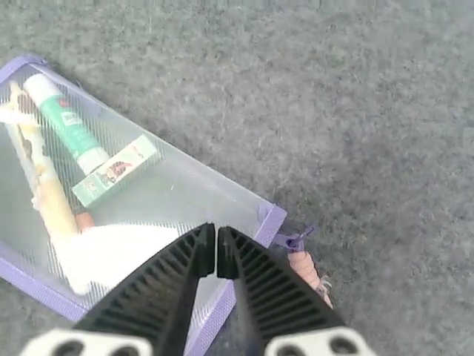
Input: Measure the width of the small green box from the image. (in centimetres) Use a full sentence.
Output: The real-world width of the small green box is close to 1.7 centimeters.
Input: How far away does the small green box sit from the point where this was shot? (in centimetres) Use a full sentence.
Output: In camera coordinates, the small green box has a depth of 24.5 centimeters.
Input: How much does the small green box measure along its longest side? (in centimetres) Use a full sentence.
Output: Physically, the small green box is about 6.3 centimeters in length.
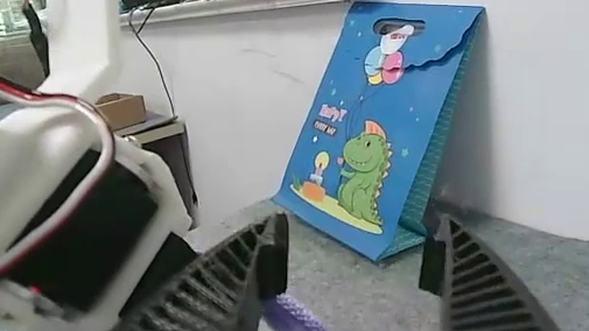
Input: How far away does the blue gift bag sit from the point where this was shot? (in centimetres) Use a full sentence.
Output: In camera coordinates, the blue gift bag has a depth of 53.9 centimeters.
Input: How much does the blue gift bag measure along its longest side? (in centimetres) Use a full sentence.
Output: Physically, the blue gift bag is about 25.9 centimeters in length.
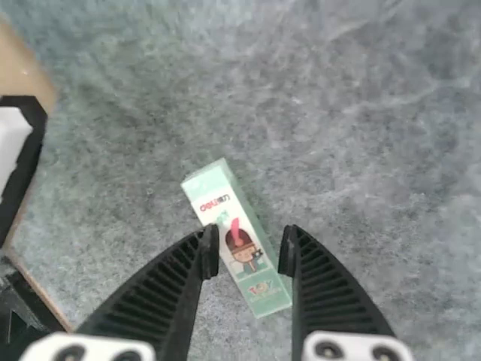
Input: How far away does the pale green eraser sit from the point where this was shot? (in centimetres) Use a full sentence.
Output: In camera coordinates, the pale green eraser has a depth of 12.0 centimeters.
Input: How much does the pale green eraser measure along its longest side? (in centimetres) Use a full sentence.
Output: Physically, the pale green eraser is about 6.3 centimeters in length.
